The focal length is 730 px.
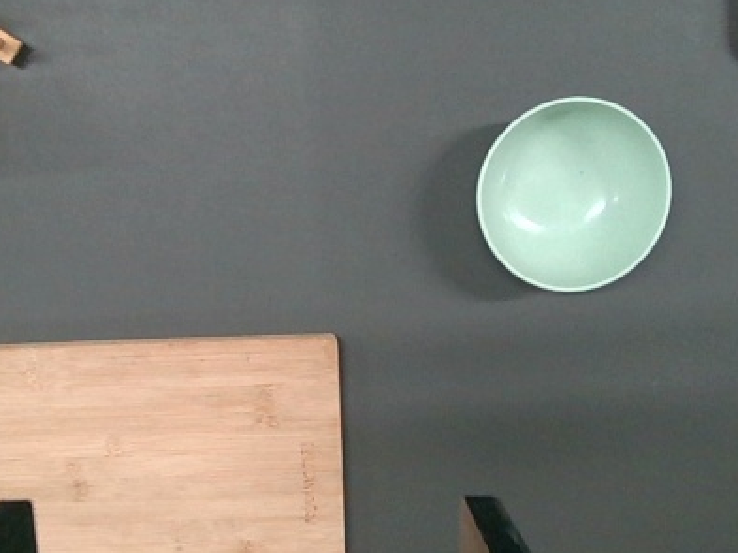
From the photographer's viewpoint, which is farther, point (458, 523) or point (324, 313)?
point (458, 523)

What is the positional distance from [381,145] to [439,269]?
0.349ft

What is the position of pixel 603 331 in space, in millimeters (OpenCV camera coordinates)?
(183, 44, 596)

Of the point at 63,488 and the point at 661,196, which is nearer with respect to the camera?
the point at 661,196

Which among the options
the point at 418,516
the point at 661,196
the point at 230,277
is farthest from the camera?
the point at 418,516

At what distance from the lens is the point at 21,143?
533mm

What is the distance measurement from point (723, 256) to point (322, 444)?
0.346m

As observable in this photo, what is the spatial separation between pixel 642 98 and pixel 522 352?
214mm

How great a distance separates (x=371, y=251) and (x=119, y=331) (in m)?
0.209

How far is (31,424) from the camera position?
1.825ft

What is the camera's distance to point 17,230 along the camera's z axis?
1.783 feet

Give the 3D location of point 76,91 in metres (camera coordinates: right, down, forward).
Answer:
(-0.221, -0.140, 0.531)

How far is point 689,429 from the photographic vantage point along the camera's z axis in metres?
0.616

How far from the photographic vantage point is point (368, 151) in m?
0.557

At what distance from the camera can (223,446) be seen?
1.875 feet

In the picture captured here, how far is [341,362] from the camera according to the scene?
1.909ft

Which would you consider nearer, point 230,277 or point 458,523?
point 230,277

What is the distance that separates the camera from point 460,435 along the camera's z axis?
60.0 centimetres

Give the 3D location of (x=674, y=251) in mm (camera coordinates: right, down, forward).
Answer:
(236, -20, 590)

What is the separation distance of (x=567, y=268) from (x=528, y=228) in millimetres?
41

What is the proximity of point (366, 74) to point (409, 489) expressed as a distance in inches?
13.12

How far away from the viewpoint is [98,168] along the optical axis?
0.541m

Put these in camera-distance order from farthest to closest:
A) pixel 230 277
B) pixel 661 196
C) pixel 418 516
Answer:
pixel 418 516 → pixel 230 277 → pixel 661 196
